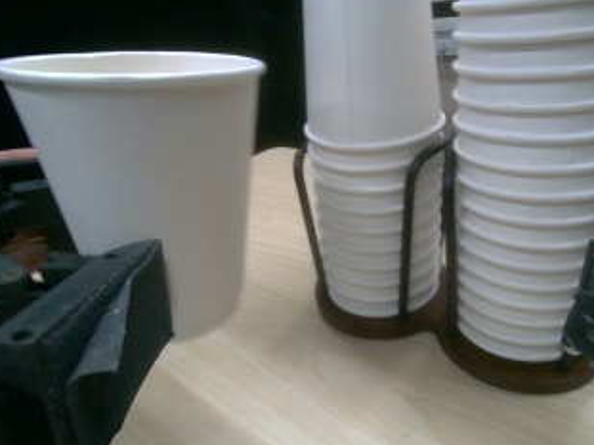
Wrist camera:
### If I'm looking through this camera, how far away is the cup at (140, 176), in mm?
Somewhere near 139 mm.

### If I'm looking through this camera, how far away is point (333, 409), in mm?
Somewhere near 246 mm.

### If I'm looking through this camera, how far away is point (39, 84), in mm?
Somewhere near 128 mm.

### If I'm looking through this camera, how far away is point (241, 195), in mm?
Somewhere near 169 mm.

